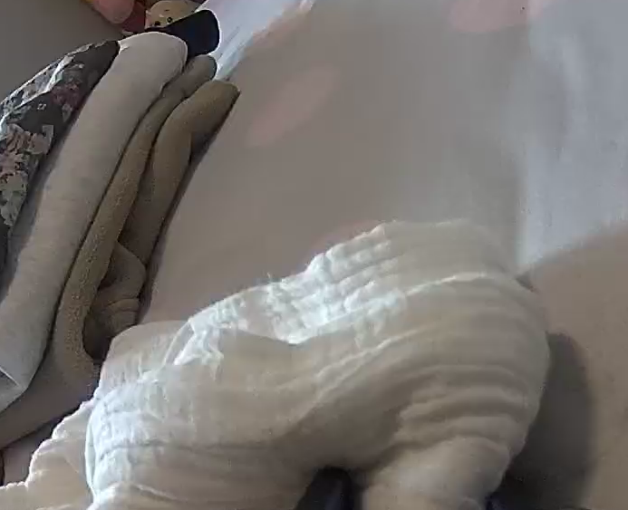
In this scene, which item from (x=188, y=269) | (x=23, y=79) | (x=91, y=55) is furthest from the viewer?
(x=23, y=79)

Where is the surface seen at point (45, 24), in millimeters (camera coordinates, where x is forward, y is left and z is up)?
(1841, 816, 695)

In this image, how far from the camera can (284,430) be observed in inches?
4.77

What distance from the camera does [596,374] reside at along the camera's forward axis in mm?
145

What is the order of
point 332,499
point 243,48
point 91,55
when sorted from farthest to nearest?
1. point 243,48
2. point 91,55
3. point 332,499

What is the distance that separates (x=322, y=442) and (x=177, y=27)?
49.4 centimetres

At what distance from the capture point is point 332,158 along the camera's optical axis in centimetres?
31.1

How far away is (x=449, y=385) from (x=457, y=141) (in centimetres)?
14.8

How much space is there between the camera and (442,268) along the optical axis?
134 mm

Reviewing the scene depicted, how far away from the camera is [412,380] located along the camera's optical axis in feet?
0.387

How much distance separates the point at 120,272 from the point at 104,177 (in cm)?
6.3

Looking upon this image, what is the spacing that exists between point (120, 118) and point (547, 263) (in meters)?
0.333

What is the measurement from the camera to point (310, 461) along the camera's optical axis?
122 millimetres

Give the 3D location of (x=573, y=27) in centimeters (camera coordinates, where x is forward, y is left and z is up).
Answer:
(23.9, -9.7, 9.0)

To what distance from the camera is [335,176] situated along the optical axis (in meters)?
0.297

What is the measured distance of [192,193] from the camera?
0.423 m

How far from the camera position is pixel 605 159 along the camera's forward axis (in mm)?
185

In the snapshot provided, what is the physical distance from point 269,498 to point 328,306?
1.61 inches

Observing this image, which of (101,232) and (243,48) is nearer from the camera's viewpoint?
(101,232)

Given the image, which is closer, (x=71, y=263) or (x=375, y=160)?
(x=375, y=160)

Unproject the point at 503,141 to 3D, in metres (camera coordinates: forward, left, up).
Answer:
(0.226, -0.064, 0.040)

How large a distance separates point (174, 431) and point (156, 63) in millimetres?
406

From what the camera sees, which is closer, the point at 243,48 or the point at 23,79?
the point at 243,48
